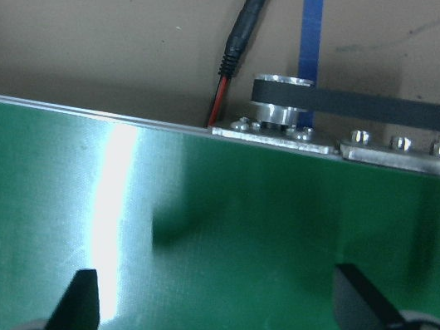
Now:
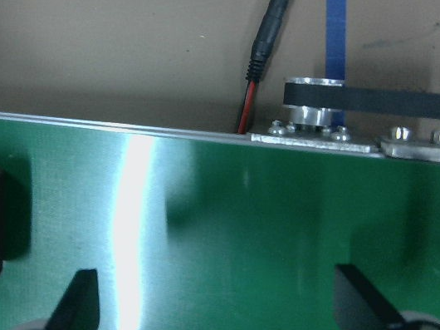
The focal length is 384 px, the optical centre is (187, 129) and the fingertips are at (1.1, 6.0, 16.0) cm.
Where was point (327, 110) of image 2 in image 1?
[293, 109]
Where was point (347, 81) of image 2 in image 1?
[318, 82]
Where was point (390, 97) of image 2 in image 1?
[358, 101]
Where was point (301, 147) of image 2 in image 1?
[260, 144]
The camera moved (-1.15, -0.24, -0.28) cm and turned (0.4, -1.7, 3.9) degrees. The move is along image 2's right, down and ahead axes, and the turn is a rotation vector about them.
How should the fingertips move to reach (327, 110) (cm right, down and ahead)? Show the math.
In image 1: (293, 109)
Lens distortion: small
With the camera's turn undone = (293, 109) rotated by (-0.4, 1.7, -3.9) degrees = (304, 104)
Shift in x = 304 - 327 = -23 px
Pixels from centre = 304 - 187 = 117 px
Depth = (focal length * move right - pixels from centre * move ahead) / shift = (384 * (-1.15) - 117 * (-0.28)) / (-23) = (-441.6 - (-32.76)) / (-23) = -408.84 / (-23) = 17.8 cm
Right of the camera = (x - centre x) * depth / focal length = (327 - 187) * 17.8 / 384 = 6.5 cm
Down from the camera = (y - centre y) * depth / focal length = (110 - 129) * 17.8 / 384 = -0.9 cm
From the fingertips = (right, down, depth) - fingertips = (6.5, -0.9, 17.8) - (1.1, 6.0, 16.0) = (5.4, -6.9, 1.8) cm
Between the fingers? no
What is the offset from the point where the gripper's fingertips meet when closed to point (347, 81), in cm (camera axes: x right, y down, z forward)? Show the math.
In image 1: (318, 82)
Lens distortion: small
With the camera's turn undone = (318, 82) rotated by (-0.4, 1.7, -3.9) degrees = (327, 75)
Shift in x = 327 - 347 = -20 px
Pixels from centre = 327 - 187 = 140 px
Depth = (focal length * move right - pixels from centre * move ahead) / shift = (384 * (-1.15) - 140 * (-0.28)) / (-20) = (-441.6 - (-39.2)) / (-20) = -402.4 / (-20) = 20.1 cm
Right of the camera = (x - centre x) * depth / focal length = (347 - 187) * 20.1 / 384 = 8.4 cm
Down from the camera = (y - centre y) * depth / focal length = (81 - 129) * 20.1 / 384 = -2.5 cm
From the fingertips = (right, down, depth) - fingertips = (8.4, -2.5, 20.1) - (1.1, 6.0, 16.0) = (7.3, -8.5, 4.1) cm
Between the fingers? no
